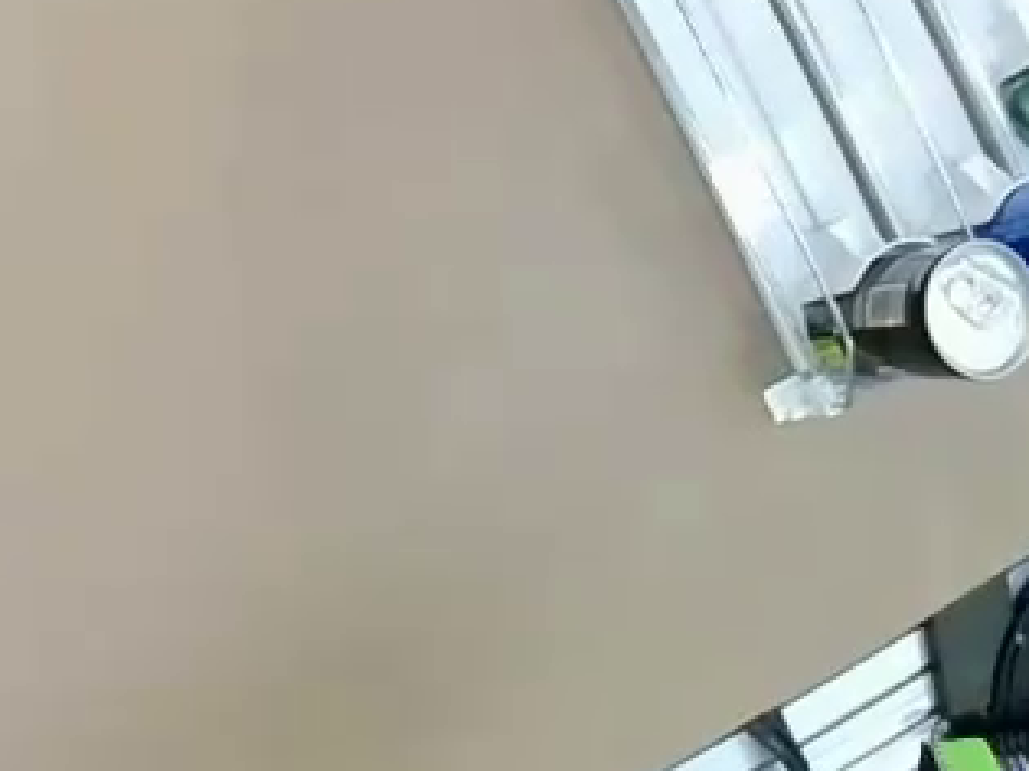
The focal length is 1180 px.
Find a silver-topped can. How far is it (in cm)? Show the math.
Position in the image: (942, 308)
Opposite edges: (924, 243), (924, 374)
Size in the image = 374 − 243 = 131 px
True size ≈ 5.0 cm
Depth = focal length × true size / size in the image = 1180 × 5.0 / 131 = 45.0 cm
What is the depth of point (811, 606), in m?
0.543
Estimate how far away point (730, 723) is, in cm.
54.0
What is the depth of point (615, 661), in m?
0.529
